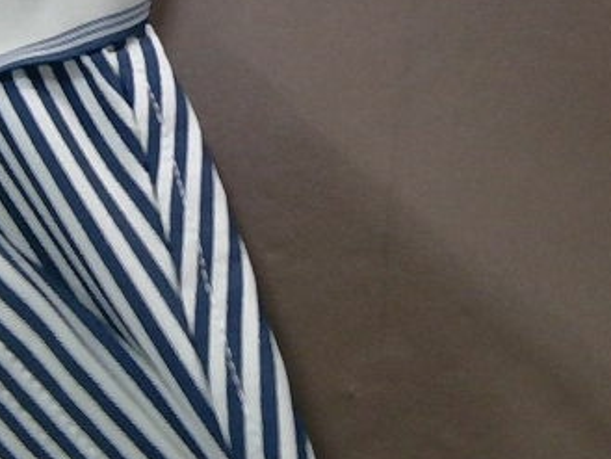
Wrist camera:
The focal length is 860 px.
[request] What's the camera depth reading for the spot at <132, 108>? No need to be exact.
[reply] ~20 cm.
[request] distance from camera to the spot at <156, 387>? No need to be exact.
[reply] ~20 cm.
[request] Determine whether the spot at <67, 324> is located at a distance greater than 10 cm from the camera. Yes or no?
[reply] Yes.
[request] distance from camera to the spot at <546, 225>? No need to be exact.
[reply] ~20 cm.
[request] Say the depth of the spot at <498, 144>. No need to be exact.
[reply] ~20 cm.
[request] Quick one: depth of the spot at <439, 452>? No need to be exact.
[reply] ~20 cm.
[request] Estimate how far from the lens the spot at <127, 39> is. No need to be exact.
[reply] ~20 cm.
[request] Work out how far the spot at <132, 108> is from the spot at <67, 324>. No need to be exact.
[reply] ~5 cm.
